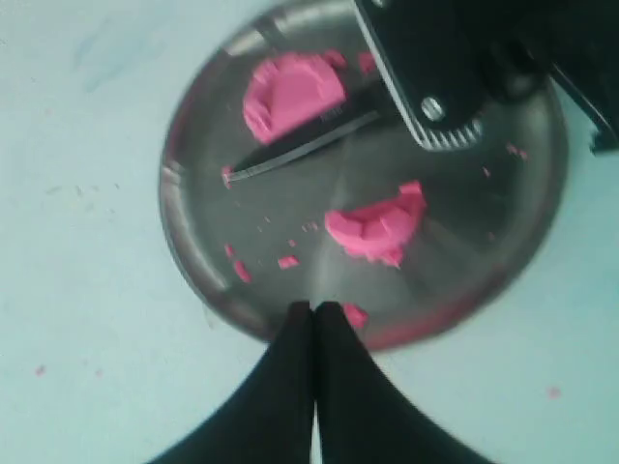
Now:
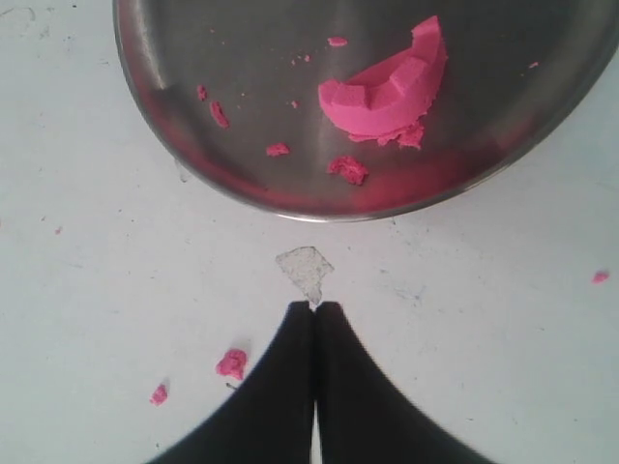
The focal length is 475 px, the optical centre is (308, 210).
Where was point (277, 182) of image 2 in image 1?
hidden
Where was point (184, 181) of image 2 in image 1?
[212, 327]
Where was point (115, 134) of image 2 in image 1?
[151, 290]
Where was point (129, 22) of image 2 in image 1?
[166, 203]
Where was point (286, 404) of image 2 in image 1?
on the gripper
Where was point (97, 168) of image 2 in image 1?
[135, 320]
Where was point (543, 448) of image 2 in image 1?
out of view
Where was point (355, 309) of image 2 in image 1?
hidden
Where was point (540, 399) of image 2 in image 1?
out of view
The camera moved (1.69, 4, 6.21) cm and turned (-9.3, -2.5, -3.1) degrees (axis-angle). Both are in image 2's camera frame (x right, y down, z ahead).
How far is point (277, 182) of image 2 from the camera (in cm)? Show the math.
Same point in image 1: hidden, so can't triangulate
Estimated depth ≈ 24.4 cm
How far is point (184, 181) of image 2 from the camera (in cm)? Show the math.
Same point in image 1: (212, 327)
Lens distortion: small
With the camera's turn undone = (212, 327) rotated by (9.3, 2.5, 3.1) degrees = (232, 243)
Disparity in y = 243 − 181 = 62 px
Pixels from centre = 243 − 210 = 33 px
Depth = (focal length × move down − pixels from centre × move ahead) ÷ disparity = (475 × 4 − 33 × 6.21) ÷ 62 = (1900 − 204.93) ÷ 62 = 1695.07 ÷ 62 = 27.3 cm
